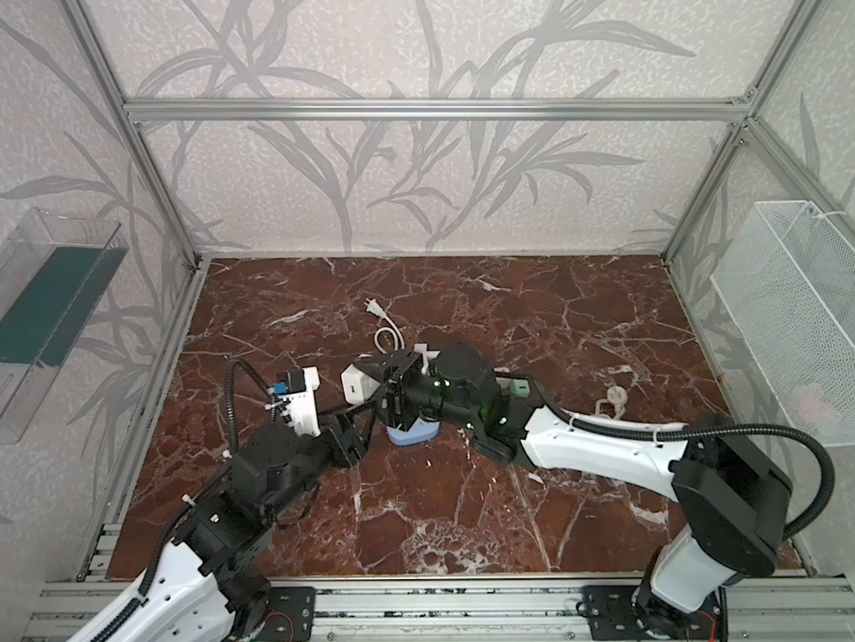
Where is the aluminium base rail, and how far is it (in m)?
(361, 614), 0.767 m
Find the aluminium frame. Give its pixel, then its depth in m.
(540, 614), 0.768 m
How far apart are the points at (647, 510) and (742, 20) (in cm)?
85.6
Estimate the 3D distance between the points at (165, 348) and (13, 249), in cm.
43.9
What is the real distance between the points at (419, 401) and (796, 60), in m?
0.888
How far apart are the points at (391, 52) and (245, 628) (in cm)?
93.1
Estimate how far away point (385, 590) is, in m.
0.787
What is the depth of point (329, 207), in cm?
117.6
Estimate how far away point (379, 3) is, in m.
0.846
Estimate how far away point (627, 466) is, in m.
0.515
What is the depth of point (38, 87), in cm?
77.9
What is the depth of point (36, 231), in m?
0.785
